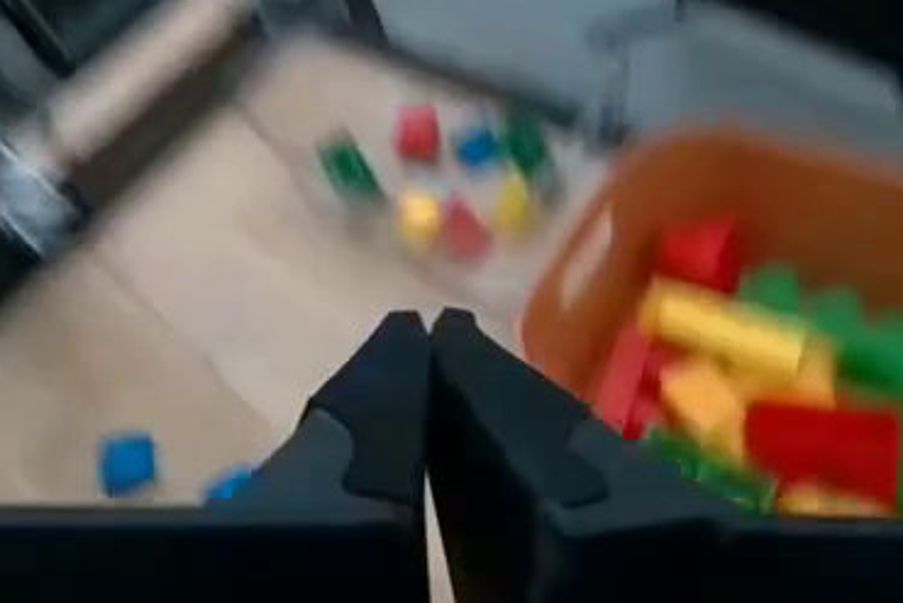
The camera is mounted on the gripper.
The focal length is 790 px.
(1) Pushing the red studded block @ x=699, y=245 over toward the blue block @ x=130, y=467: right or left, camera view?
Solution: left
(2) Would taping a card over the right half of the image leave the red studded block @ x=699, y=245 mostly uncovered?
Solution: no
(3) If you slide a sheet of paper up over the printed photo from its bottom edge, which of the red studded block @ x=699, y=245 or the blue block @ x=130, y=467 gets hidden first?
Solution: the blue block
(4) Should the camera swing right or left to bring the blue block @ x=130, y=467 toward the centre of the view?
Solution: left
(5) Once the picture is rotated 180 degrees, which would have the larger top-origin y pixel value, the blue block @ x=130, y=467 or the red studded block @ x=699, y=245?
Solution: the red studded block
